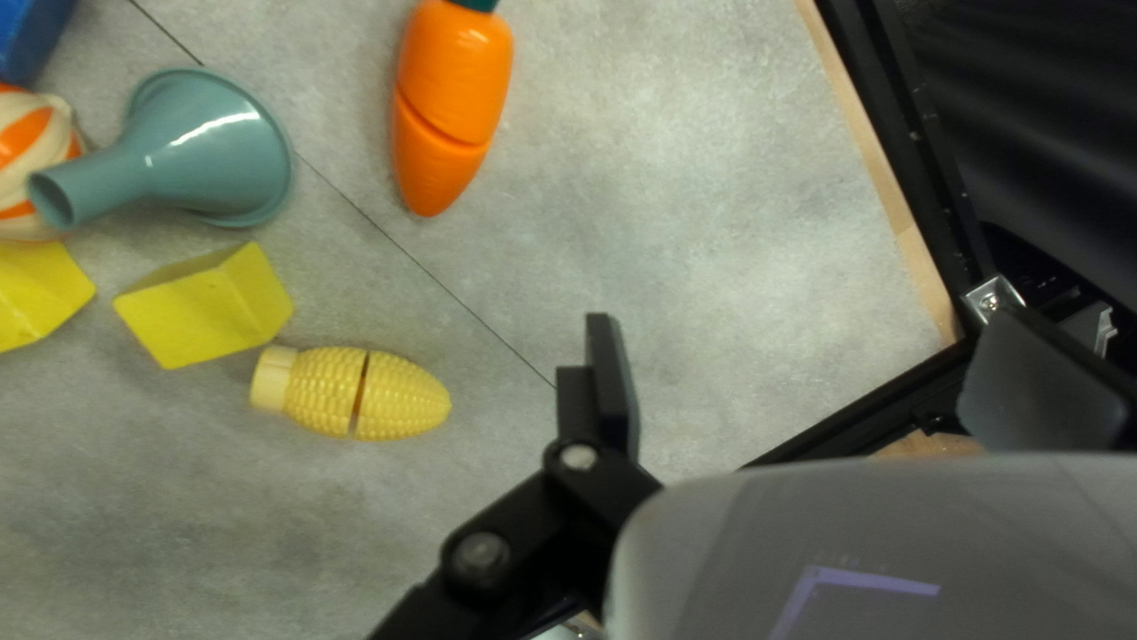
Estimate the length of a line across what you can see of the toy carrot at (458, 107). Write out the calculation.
Physical size ≈ 3.3 cm
Opposite edges: (394, 100), (501, 113)
Apparent size = √((501 - 394)² + (113 - 100)²) = 108 px
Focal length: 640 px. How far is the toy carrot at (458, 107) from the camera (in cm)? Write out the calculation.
Distance = focal length × physical size / apparent size = 640 × 3.3 / 108 = 19.6 cm
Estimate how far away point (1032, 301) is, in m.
0.31
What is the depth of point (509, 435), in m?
0.32
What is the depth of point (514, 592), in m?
0.10
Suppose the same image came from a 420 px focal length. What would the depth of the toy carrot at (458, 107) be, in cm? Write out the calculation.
Distance = focal length × physical size / apparent size = 420 × 3.3 / 108 = 12.8 cm
